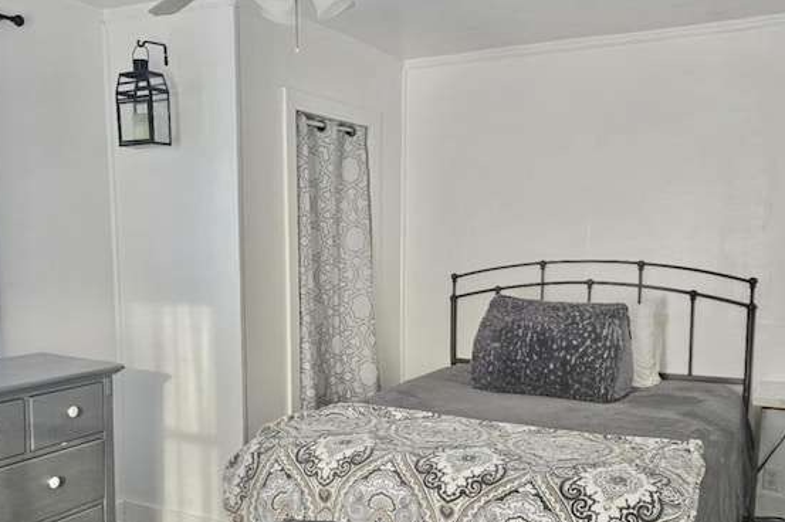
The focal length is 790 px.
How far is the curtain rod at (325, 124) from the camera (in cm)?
390.6
